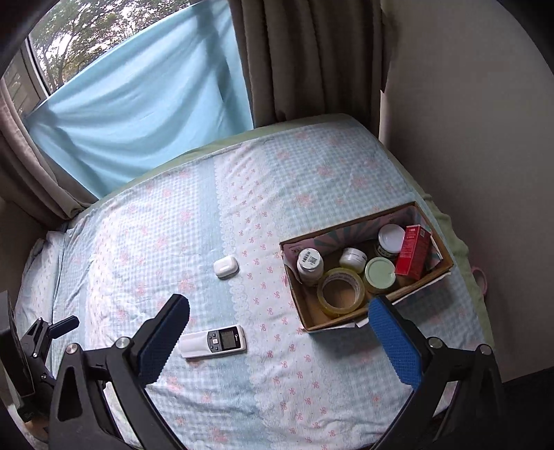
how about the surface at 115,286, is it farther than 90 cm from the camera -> No
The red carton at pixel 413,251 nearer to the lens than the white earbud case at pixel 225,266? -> Yes
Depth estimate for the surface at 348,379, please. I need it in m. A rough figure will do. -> Around 0.33 m
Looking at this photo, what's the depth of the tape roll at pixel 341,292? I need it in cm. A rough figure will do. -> Around 43 cm
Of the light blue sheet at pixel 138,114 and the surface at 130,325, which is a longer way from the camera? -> The light blue sheet at pixel 138,114
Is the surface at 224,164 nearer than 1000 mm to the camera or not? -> Yes
